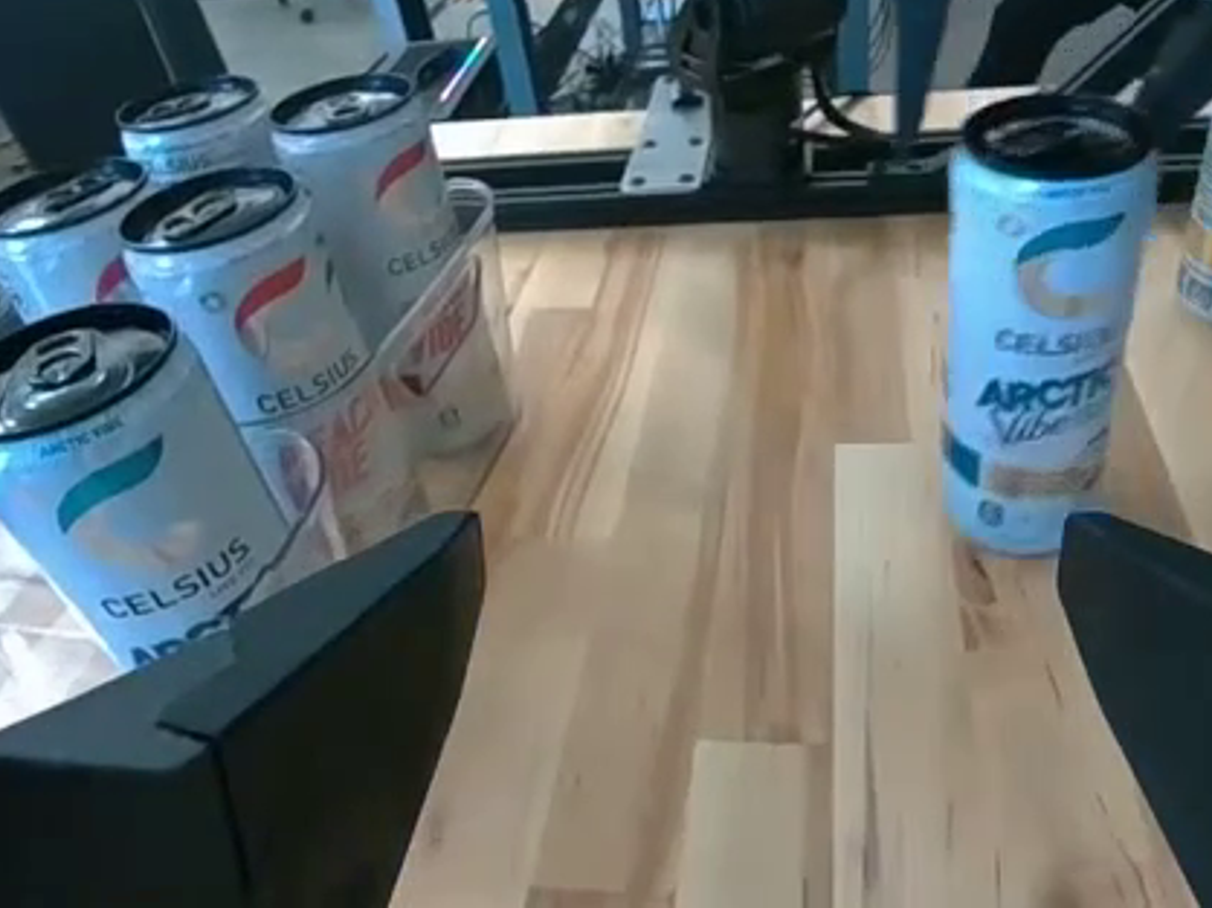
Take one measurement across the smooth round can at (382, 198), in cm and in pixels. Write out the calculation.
Physical size ≈ 8.6 cm
Edge pixels: (325, 82), (425, 285)
Size in the image = √((425 - 325)² + (285 - 82)²) = 226 px
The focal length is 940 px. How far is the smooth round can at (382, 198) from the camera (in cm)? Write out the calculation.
Depth = focal length · physical size / size in the image = 940 · 8.6 / 226 = 35.8 cm
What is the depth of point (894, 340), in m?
0.464
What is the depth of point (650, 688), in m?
0.322
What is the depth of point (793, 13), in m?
0.496
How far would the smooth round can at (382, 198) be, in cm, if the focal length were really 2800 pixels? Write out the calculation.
Depth = focal length · physical size / size in the image = 2800 · 8.6 / 226 = 106.5 cm
